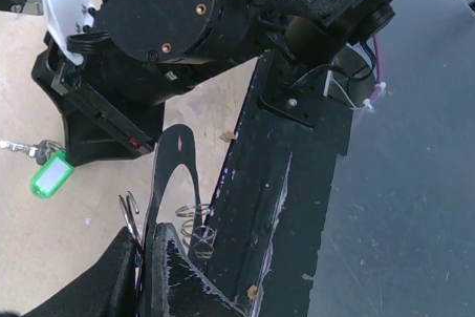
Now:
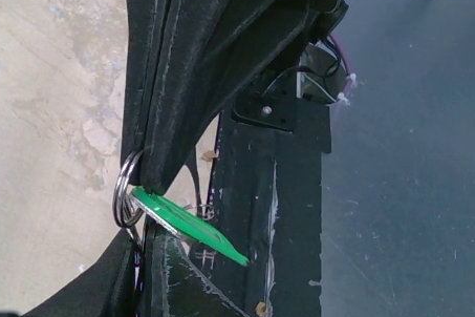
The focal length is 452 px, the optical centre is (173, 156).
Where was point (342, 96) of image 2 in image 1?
[368, 102]
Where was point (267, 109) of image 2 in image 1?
[293, 101]
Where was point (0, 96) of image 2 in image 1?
[35, 39]
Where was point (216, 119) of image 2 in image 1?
[241, 101]
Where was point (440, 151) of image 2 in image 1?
[453, 174]
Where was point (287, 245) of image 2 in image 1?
[288, 236]
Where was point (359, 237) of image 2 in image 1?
[358, 242]
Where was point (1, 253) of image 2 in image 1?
[13, 192]
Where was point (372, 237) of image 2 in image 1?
[371, 244]
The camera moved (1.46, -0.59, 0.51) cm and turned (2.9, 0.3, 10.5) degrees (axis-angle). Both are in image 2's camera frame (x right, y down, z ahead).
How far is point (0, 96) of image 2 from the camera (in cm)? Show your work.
In image 1: (35, 39)
Lens distortion: small
Without the rotation = (35, 39) rotated by (-2.9, -0.3, -10.5) degrees = (17, 90)
Disparity in x = 17 − 0 = 17 px
Pixels from centre = 17 − 173 = -156 px
Depth = (focal length × move right − pixels from centre × move ahead) / disparity = (452 × 1.46 − (-156) × 0.51) / 17 = (659.92 − (-79.56)) / 17 = 739.48 / 17 = 43.5 cm
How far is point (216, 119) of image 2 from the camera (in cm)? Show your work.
In image 1: (241, 101)
Lens distortion: small
Without the rotation = (241, 101) rotated by (-2.9, -0.3, -10.5) degrees = (229, 113)
Disparity in x = 229 − 216 = 13 px
Pixels from centre = 229 − 173 = 56 px
Depth = (focal length × move right − pixels from centre × move ahead) / disparity = (452 × 1.46 − 56 × 0.51) / 13 = (659.92 − 28.56) / 13 = 631.36 / 13 = 48.6 cm
